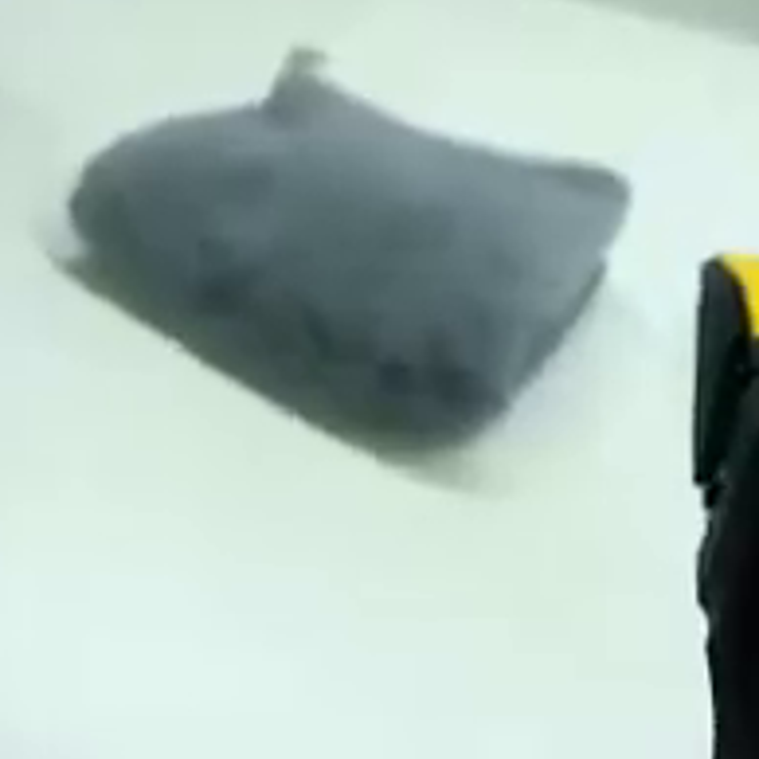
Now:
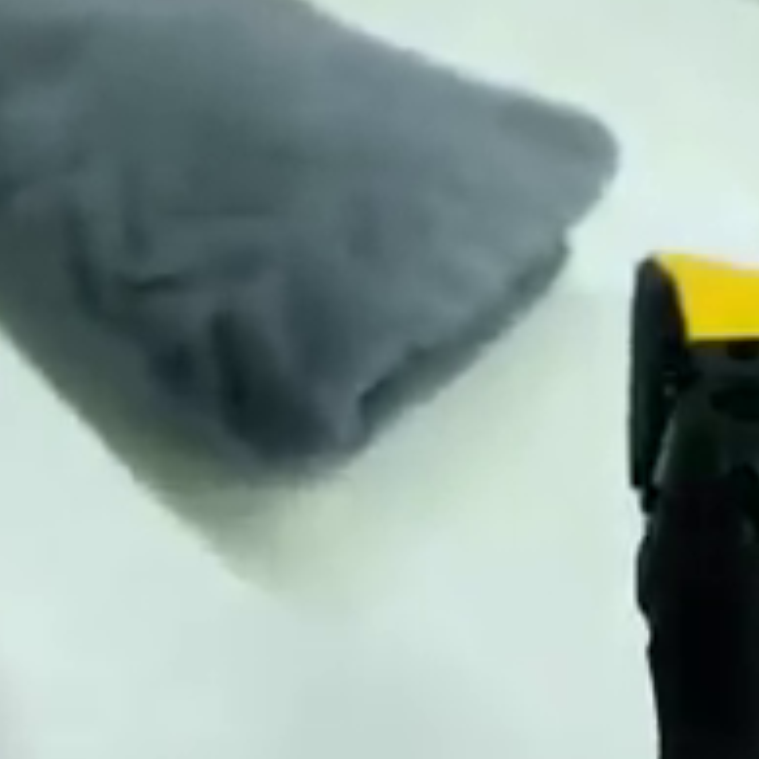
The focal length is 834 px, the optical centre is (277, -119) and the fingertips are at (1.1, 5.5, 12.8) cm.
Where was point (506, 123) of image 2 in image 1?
[555, 187]
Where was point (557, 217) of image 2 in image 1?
[590, 249]
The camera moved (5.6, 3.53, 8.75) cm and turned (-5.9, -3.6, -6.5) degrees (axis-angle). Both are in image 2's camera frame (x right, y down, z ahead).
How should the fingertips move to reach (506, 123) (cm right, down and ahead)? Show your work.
In image 1: (555, 187)
Lens distortion: too large to triangulate
Estimated depth ≈ 24.9 cm
Right of the camera ≈ 7.2 cm
Down from the camera ≈ 7.6 cm
From the fingertips = (right, down, depth) - fingertips = (7.2, 7.6, 24.9) - (1.1, 5.5, 12.8) = (6.1, 2.1, 12.1) cm
Between the fingers? no
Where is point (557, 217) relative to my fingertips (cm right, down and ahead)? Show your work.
In image 1: (590, 249)
Lens distortion: too large to triangulate
Estimated depth ≈ 21.2 cm
Right of the camera ≈ 7.9 cm
Down from the camera ≈ 9.5 cm
From the fingertips = (right, down, depth) - fingertips = (7.9, 9.5, 21.2) - (1.1, 5.5, 12.8) = (6.8, 4.0, 8.4) cm
Between the fingers? no
